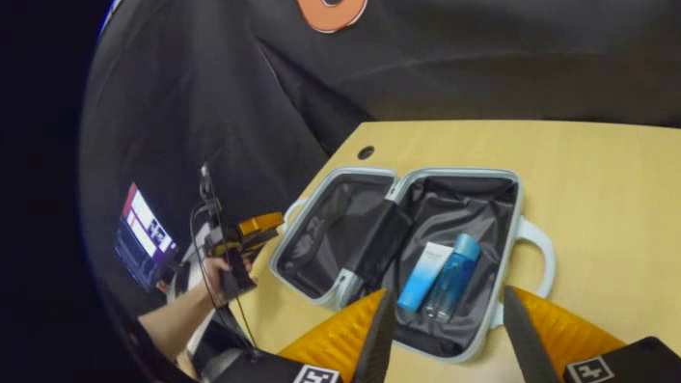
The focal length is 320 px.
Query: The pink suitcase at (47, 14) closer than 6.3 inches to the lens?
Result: I don't see any pink suitcase in this image.
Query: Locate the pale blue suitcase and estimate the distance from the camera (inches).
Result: (482, 292), 16.0 inches
